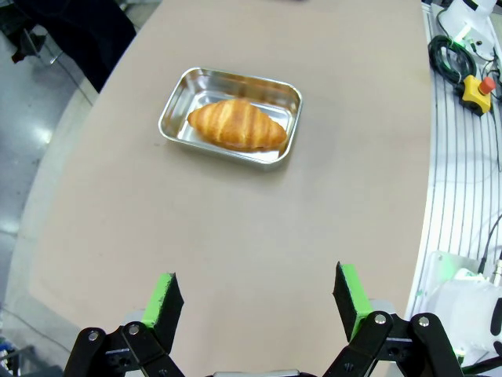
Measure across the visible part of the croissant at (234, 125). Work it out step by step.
Physical span ~ 13.4 cm
Opposite edges: (190, 125), (281, 125)
Apparent span = 281 - 190 = 91 px
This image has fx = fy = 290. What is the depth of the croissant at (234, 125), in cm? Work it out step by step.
Distance = focal length * physical span / apparent span = 290 * 13.4 / 91 = 42.7 cm
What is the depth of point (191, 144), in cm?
38.6
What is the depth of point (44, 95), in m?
1.61
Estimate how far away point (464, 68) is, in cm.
59.4
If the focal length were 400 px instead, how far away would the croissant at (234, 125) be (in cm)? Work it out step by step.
Distance = focal length * physical span / apparent span = 400 * 13.4 / 91 = 58.9 cm
